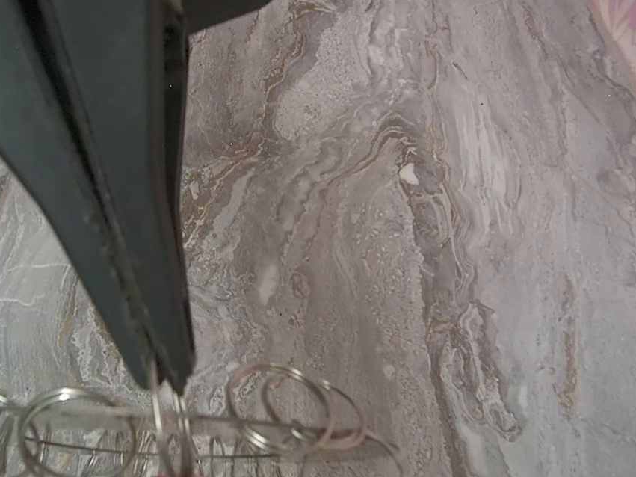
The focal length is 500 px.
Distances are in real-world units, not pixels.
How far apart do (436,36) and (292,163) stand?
0.238m

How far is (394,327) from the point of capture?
0.442 metres

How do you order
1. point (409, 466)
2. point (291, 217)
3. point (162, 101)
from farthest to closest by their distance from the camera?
1. point (291, 217)
2. point (409, 466)
3. point (162, 101)

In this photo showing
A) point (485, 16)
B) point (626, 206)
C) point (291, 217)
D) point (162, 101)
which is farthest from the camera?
point (485, 16)

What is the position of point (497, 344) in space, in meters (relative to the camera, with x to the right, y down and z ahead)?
(0.140, 0.084, 0.476)

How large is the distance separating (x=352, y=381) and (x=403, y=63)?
0.316m

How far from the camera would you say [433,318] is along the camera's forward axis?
1.510ft

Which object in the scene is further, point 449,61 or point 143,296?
point 449,61

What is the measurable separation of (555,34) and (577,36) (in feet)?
0.100

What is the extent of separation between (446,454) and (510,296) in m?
0.149

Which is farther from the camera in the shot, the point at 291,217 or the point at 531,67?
the point at 531,67

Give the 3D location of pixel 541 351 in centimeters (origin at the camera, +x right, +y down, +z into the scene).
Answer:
(17.7, 9.1, 49.1)

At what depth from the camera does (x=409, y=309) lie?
1.492ft

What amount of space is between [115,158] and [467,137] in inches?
20.38

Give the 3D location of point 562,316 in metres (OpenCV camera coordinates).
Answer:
(0.201, 0.066, 0.515)

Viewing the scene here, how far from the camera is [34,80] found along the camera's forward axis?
68 millimetres

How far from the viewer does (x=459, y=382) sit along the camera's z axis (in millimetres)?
448

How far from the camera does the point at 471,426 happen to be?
436 millimetres

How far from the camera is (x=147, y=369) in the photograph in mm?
82

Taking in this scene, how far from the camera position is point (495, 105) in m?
0.590

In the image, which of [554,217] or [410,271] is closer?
[410,271]

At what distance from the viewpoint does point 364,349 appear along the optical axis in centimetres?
42.4

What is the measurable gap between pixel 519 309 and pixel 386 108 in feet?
0.681
